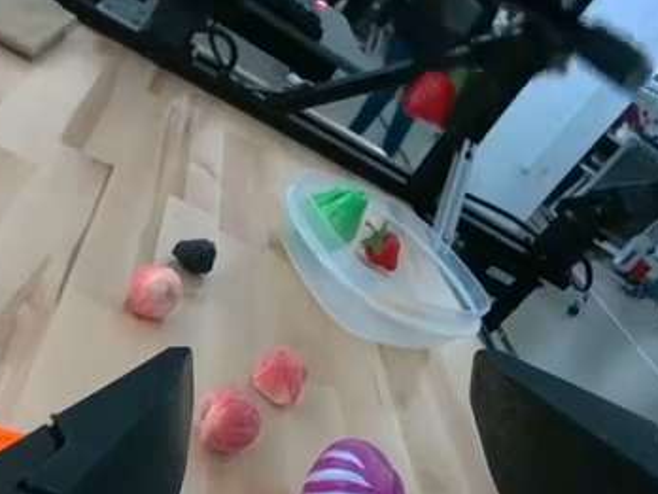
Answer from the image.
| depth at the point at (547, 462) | 83 millimeters |
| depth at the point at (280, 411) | 336 millimeters |
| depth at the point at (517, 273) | 892 millimeters |
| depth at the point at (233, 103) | 700 millimeters |
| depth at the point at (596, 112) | 3768 millimeters |
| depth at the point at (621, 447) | 71 millimeters |
